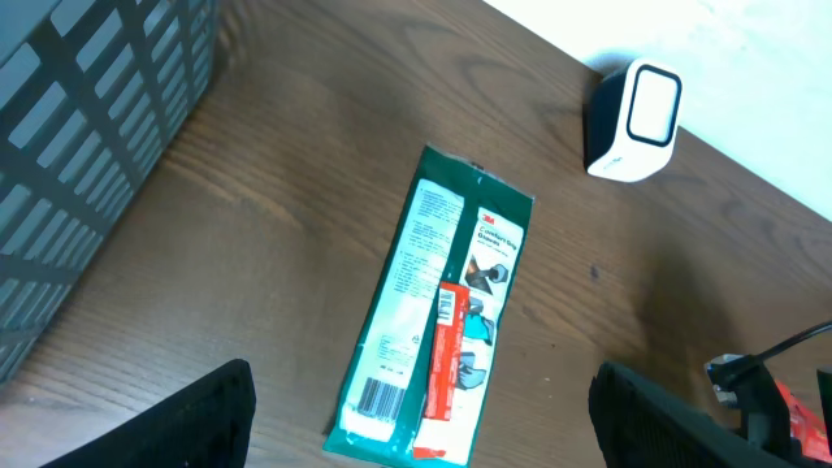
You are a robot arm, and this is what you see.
Where is the white barcode label near (382, 395) relative to my fingertips, in my own frame?
Options: left: 0.03 m, up: 0.22 m and forward: 0.20 m | left: 0.03 m, down: 0.22 m and forward: 0.20 m | right: 0.03 m, up: 0.22 m and forward: 0.20 m | right: 0.03 m, down: 0.22 m and forward: 0.20 m
=> left: 0.03 m, down: 0.22 m and forward: 0.20 m
The green pack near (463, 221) is how far from the camera?
Options: 0.43 m | 0.29 m | 0.65 m | 0.19 m
=> 0.43 m
how far left or right do the fingers have to go to be in line with the green pack
Options: left: 0.04 m | right: 0.04 m
=> right: 0.04 m
